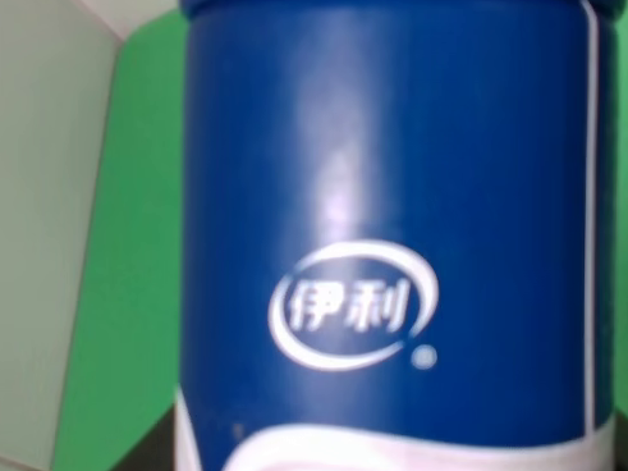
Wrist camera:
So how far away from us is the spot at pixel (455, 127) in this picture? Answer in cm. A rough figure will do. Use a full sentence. From the lens, the spot at pixel (455, 127) is about 7 cm away.
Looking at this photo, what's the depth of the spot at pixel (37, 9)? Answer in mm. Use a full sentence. The z-distance from the camera to the spot at pixel (37, 9) is 602 mm.
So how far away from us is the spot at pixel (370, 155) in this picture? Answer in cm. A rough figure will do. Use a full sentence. The distance between the lens and the spot at pixel (370, 155) is 7 cm.
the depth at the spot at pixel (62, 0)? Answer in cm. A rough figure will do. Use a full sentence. Measured from the camera, the spot at pixel (62, 0) is 63 cm away.
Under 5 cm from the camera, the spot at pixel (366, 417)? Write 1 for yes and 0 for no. 0
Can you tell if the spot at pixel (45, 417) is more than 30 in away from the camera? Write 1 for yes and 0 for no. 0
